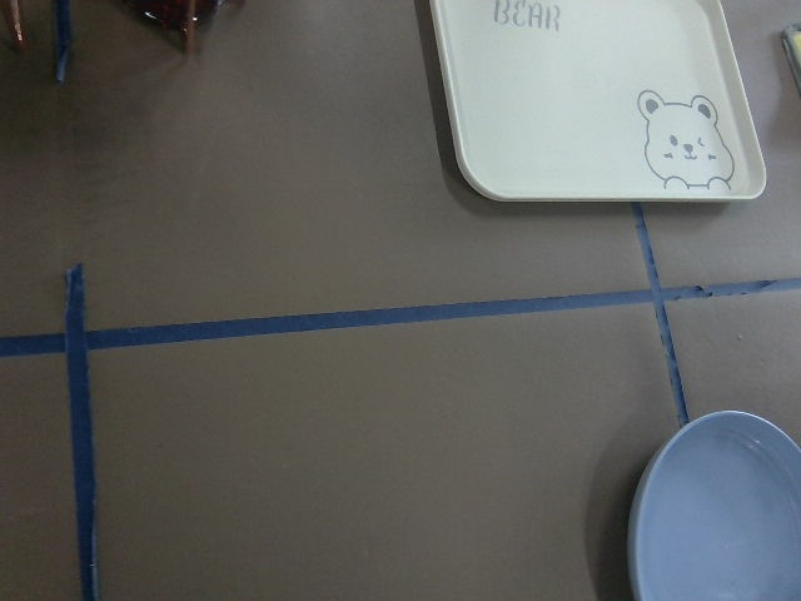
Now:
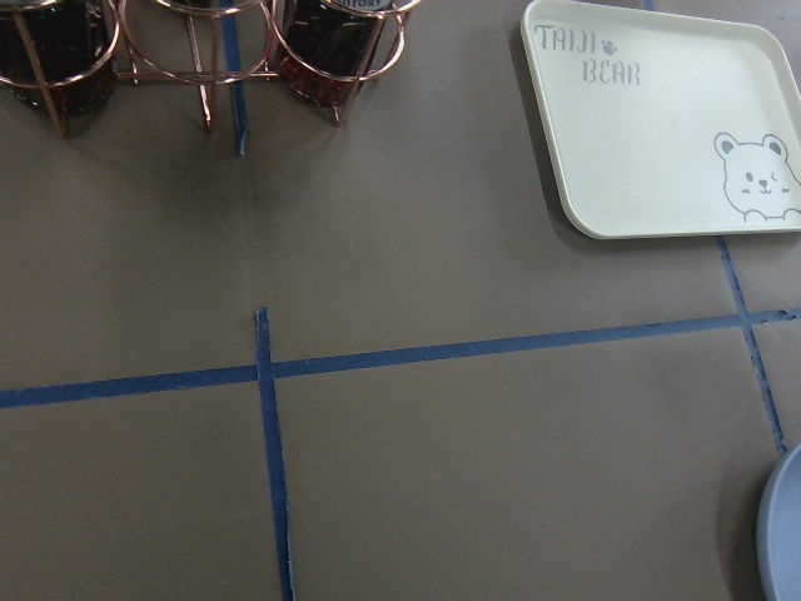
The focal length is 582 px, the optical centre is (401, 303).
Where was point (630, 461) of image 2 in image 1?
[515, 448]
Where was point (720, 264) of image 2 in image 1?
[634, 234]
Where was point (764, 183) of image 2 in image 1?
[689, 148]
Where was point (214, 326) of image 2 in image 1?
[12, 285]
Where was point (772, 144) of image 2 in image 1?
[702, 106]
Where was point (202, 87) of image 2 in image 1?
out of view
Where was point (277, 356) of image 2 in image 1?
[92, 323]
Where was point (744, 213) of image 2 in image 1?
[664, 179]
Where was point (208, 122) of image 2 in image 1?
[18, 39]
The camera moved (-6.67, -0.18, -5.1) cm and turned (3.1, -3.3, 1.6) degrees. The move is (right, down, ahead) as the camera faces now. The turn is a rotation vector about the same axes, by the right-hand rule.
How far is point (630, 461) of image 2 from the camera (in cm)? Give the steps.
Match in image 1: (515, 448)
Lens distortion: small
Corrected for the turn = (515, 448) rotated by (-3.1, 3.3, -1.6) degrees = (557, 480)
Disparity in x = 557 − 630 = -73 px
Pixels from centre = 557 − 401 = 156 px
Depth = (focal length × move right − pixels from centre × move ahead) ÷ disparity = (582 × (-6.67) − 156 × (-5.1)) ÷ (-73) = (-3881.94 − (-795.6)) ÷ (-73) = -3086.34 ÷ (-73) = 42.3 cm
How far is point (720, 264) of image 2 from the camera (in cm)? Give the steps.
Match in image 1: (634, 234)
Lens distortion: small
Corrected for the turn = (634, 234) rotated by (-3.1, 3.3, -1.6) degrees = (671, 257)
Disparity in x = 671 − 720 = -49 px
Pixels from centre = 671 − 401 = 270 px
Depth = (focal length × move right − pixels from centre × move ahead) ÷ disparity = (582 × (-6.67) − 270 × (-5.1)) ÷ (-49) = (-3881.94 − (-1377)) ÷ (-49) = -2504.94 ÷ (-49) = 51.1 cm
